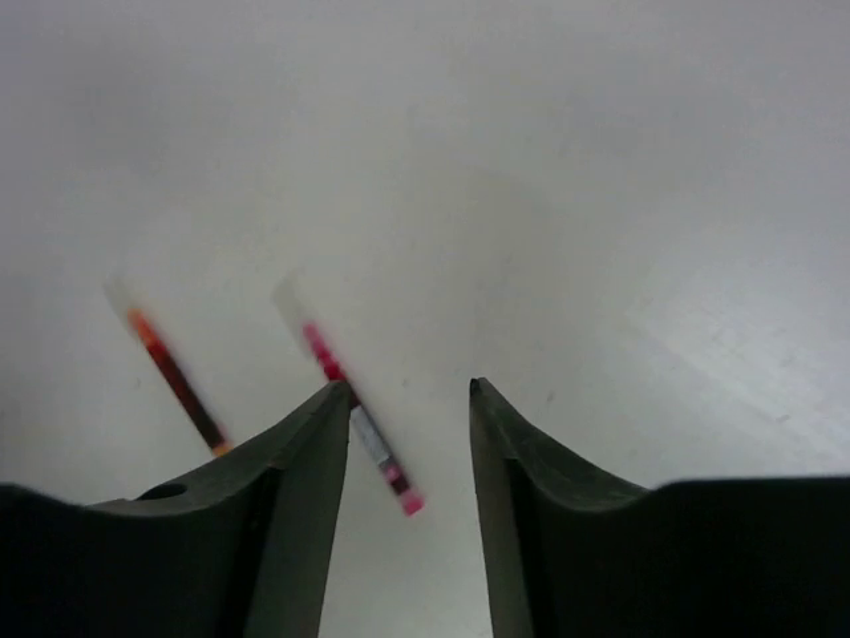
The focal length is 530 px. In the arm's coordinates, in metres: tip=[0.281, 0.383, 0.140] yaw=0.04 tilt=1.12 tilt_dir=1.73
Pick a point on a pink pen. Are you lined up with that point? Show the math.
Pink pen: at (326, 356)
Where the gripper would land if it went straight down: (469, 413)
Offset right in the image ~ -0.073 m
Offset up in the image ~ 0.030 m
Image right, in the arm's axes = (cos(yaw), sin(yaw)) = (cos(0.04), sin(0.04)) = (0.999, 0.040)
Image up, in the arm's axes = (-sin(yaw), cos(yaw)) = (-0.040, 0.999)
Move = offset right * image right + offset up * image up = -0.073 * (0.999, 0.040) + 0.030 * (-0.040, 0.999) = (-0.074, 0.027) m
Target = tip + move = (0.281, 0.383) + (-0.074, 0.027) = (0.207, 0.410) m
Length of the move = sqrt((-0.074)**2 + 0.027**2) = 0.079 m
Lined up (within 0.02 m)? 0.079 >= 0.02, so no
